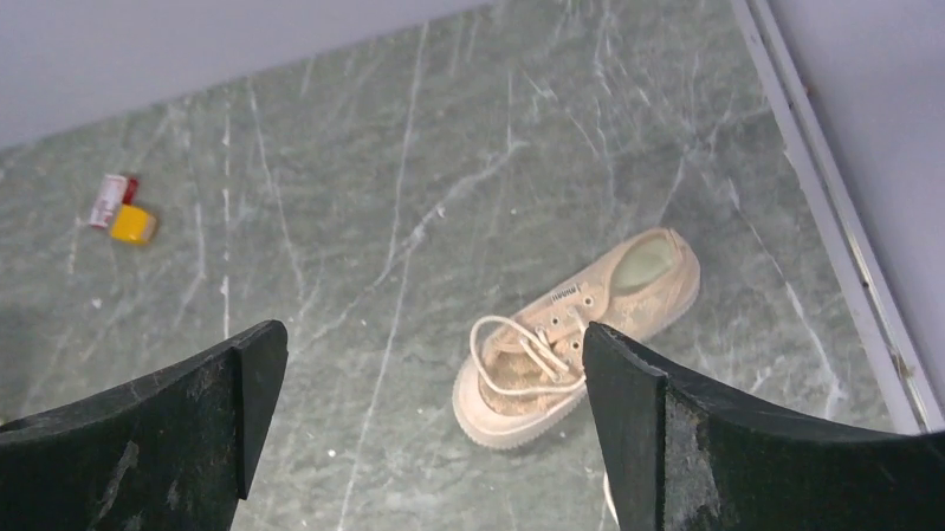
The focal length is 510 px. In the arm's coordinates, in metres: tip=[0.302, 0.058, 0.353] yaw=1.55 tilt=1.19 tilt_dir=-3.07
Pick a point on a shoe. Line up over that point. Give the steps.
Shoe: at (518, 387)
Where the gripper would land: (528, 403)
Offset right in the image ≈ -0.007 m
Offset up in the image ≈ 0.013 m
Image right, in the arm's axes = (cos(yaw), sin(yaw)) = (cos(1.55), sin(1.55)) = (0.021, 1.000)
Image up, in the arm's axes = (-sin(yaw), cos(yaw)) = (-1.000, 0.021)
Move = offset right * image right + offset up * image up = -0.007 * (0.021, 1.000) + 0.013 * (-1.000, 0.021) = (-0.013, -0.007) m
Goal = tip + move = (0.302, 0.058) + (-0.013, -0.007) = (0.289, 0.051) m
Length of the move = sqrt((-0.013)^2 + (-0.007)^2) = 0.015 m
Lined up before moving (within 0.02 m)? 0.015 < 0.02, so yes
